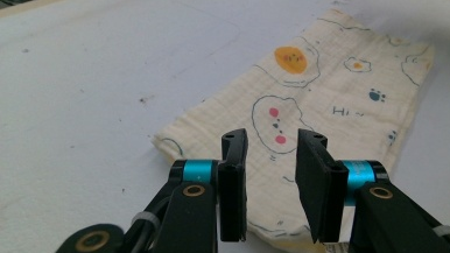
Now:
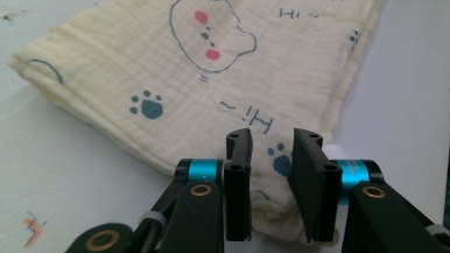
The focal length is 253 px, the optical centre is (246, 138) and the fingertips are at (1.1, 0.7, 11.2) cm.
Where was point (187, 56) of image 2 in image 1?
[261, 141]
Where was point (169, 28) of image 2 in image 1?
[251, 121]
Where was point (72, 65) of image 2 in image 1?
[188, 143]
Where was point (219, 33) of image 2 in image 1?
[286, 123]
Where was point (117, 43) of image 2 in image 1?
[215, 130]
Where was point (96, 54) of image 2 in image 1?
[202, 136]
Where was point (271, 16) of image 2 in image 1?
[326, 113]
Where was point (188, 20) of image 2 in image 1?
[264, 115]
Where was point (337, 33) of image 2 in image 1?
[378, 131]
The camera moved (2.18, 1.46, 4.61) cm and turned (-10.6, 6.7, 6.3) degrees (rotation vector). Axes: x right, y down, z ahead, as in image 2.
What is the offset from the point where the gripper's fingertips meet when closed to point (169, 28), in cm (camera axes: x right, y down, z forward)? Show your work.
Match in image 1: (251, 121)
Lens distortion: small
With the camera's turn undone = (251, 121) rotated by (10.6, -6.7, -6.3) degrees = (216, 74)
Parallax in x = 216 - 169 = 47 px
Pixels from centre = 216 - 246 = -30 px
Depth = (focal length * move right - pixels from centre * move ahead) / parallax = (253 * 2.18 - (-30) * 4.61) / 47 = (551.54 - (-138.3)) / 47 = 689.84 / 47 = 14.7 cm
Right of the camera = (x - centre x) * depth / focal length = (169 - 246) * 14.7 / 253 = -4.5 cm
Down from the camera = (y - centre y) * depth / focal length = (28 - 138) * 14.7 / 253 = -6.4 cm
Offset = (right, down, depth) - fingertips = (-4.5, -6.4, 14.7) - (1.1, 0.7, 11.2) = (-5.6, -7.1, 3.5) cm
Between the fingers? no
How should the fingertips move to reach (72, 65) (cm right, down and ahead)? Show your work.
Match in image 1: (188, 143)
Lens distortion: small
With the camera's turn undone = (188, 143) rotated by (10.6, -6.7, -6.3) degrees = (153, 104)
Parallax in x = 153 - 72 = 81 px
Pixels from centre = 153 - 246 = -93 px
Depth = (focal length * move right - pixels from centre * move ahead) / parallax = (253 * 2.18 - (-93) * 4.61) / 81 = (551.54 - (-428.73)) / 81 = 980.27 / 81 = 12.1 cm
Right of the camera = (x - centre x) * depth / focal length = (72 - 246) * 12.1 / 253 = -8.3 cm
Down from the camera = (y - centre y) * depth / focal length = (65 - 138) * 12.1 / 253 = -3.5 cm
Offset = (right, down, depth) - fingertips = (-8.3, -3.5, 12.1) - (1.1, 0.7, 11.2) = (-9.4, -4.2, 0.9) cm
Between the fingers? no
